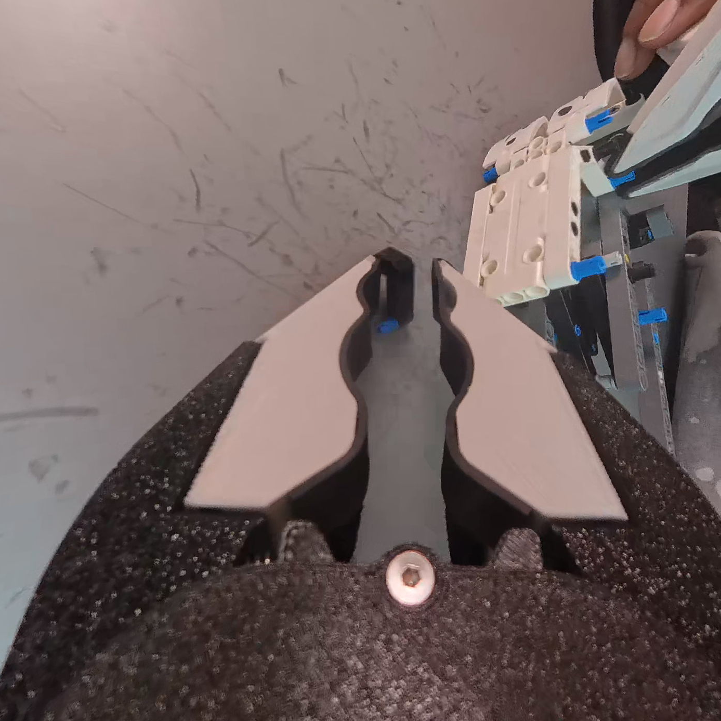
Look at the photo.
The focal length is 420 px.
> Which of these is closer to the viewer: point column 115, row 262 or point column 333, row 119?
Point column 115, row 262.
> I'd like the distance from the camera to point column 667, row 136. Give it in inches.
5.1 in.
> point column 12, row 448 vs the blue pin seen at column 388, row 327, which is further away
The blue pin seen at column 388, row 327.
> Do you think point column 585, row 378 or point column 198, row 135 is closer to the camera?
Point column 585, row 378.
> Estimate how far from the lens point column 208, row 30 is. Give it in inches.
5.7 in.
